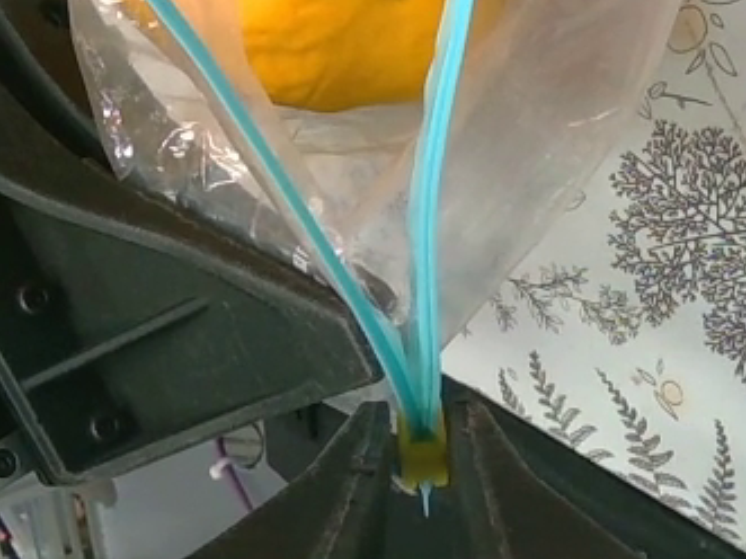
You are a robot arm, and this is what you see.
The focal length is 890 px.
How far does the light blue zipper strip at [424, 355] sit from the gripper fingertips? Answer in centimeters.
1.5 cm
